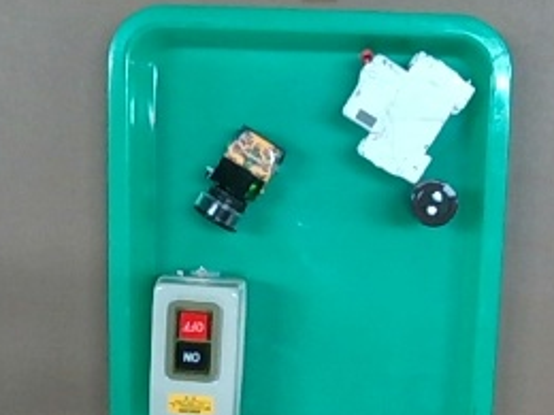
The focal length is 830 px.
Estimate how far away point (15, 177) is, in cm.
57.1
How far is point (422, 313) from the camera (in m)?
0.59
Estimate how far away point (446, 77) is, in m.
0.53
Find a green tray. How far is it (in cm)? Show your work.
Pixel: (371, 328)
Edge pixels: (110, 247), (499, 259)
Apparent size = √((499 - 110)² + (259 - 247)²) = 389 px
True size ≈ 26.0 cm
Distance from the camera = focal length · true size / apparent size = 830 · 26.0 / 389 = 55.5 cm
